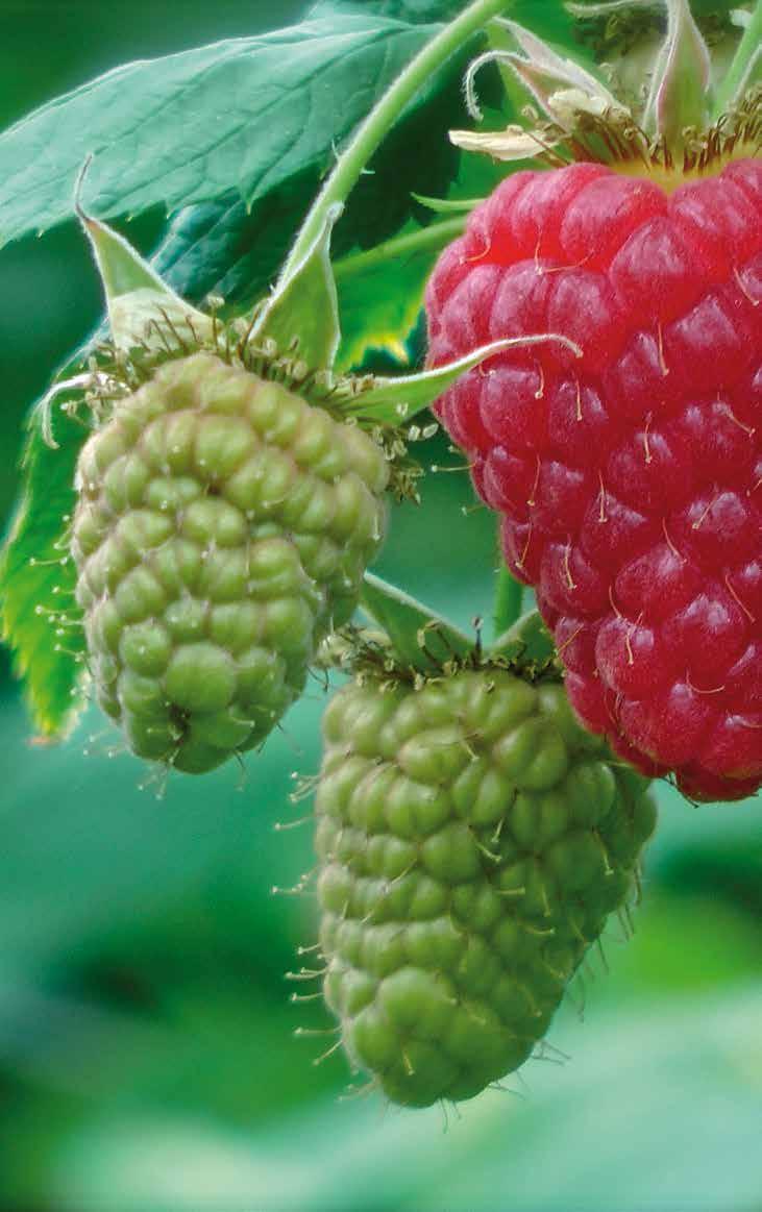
the unripe green raspberry located at (462,870) measured length: 1.9 centimetres
dist the unripe green raspberry located at (462,870) to the green sepal located at (433,384): 2.3 centimetres
width across the unripe green raspberry located at (462,870): 1.3 centimetres
